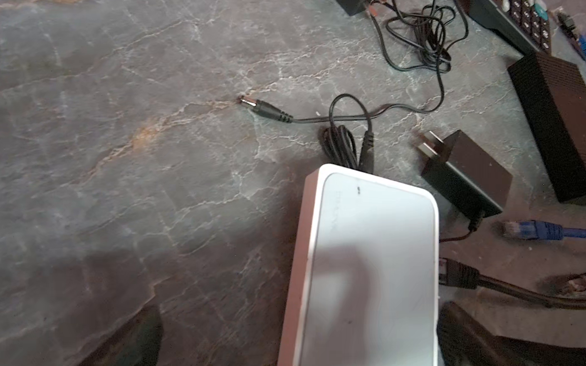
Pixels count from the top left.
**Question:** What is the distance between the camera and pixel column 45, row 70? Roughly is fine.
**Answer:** I'd say 150 mm.

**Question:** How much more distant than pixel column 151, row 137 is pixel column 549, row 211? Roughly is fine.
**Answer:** My estimate is 79 mm.

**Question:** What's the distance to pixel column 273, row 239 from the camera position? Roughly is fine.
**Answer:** 158 mm.

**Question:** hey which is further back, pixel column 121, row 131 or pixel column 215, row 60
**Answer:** Pixel column 215, row 60 lies farther out.

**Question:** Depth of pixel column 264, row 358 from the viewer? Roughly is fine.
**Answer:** It's 140 mm away.

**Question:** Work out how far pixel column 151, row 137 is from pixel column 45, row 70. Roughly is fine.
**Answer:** They're about 65 mm apart.

